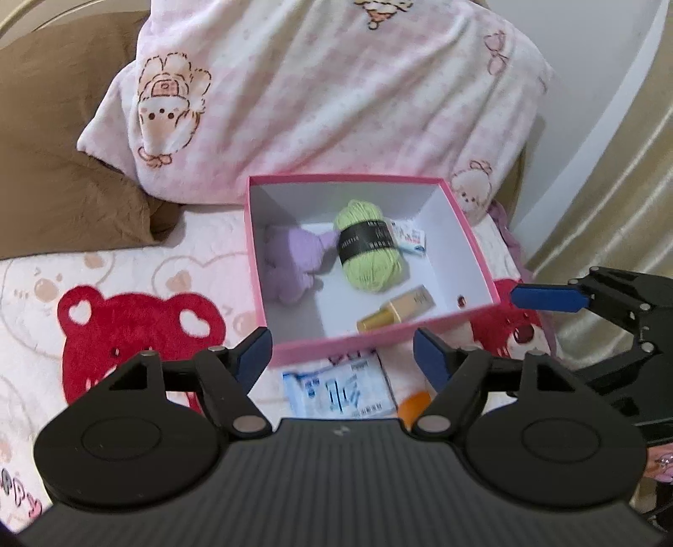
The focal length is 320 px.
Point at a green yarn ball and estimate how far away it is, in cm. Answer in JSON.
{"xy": [370, 248], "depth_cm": 38.3}
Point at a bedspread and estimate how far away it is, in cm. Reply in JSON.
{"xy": [139, 269], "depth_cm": 35.2}
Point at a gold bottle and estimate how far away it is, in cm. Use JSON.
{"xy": [398, 314], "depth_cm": 39.0}
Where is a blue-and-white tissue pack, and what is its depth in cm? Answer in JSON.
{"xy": [341, 389], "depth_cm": 34.0}
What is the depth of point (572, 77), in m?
0.517
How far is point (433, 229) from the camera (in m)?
0.474
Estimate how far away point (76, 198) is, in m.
0.292
